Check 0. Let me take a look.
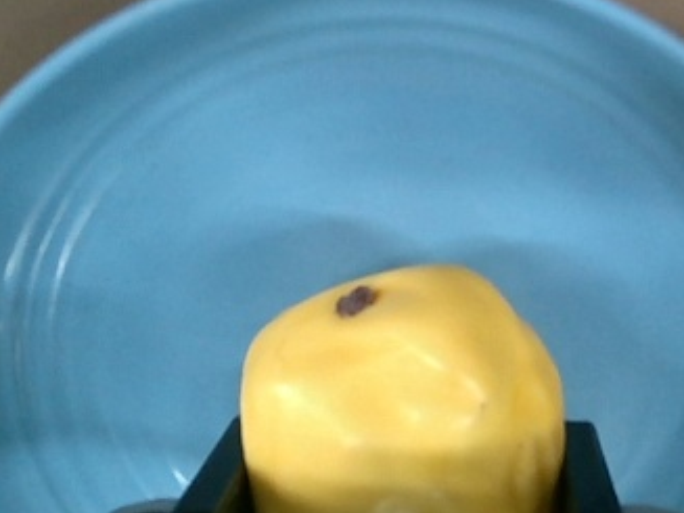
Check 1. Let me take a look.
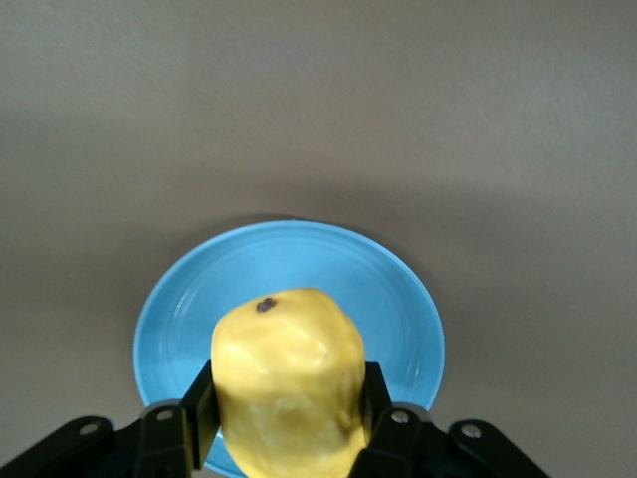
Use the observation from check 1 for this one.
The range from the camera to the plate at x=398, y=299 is 24.4 centimetres.
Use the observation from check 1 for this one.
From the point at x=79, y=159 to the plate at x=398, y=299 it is 20.9 centimetres.
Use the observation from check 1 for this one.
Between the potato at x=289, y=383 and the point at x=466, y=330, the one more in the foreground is the potato at x=289, y=383.
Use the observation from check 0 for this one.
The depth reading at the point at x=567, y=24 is 14.1 centimetres.
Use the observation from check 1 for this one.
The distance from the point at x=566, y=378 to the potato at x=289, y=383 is 25.5 centimetres.
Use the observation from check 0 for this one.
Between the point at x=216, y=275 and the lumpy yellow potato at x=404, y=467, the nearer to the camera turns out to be the lumpy yellow potato at x=404, y=467.
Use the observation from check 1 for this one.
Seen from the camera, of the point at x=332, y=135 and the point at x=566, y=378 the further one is the point at x=566, y=378.
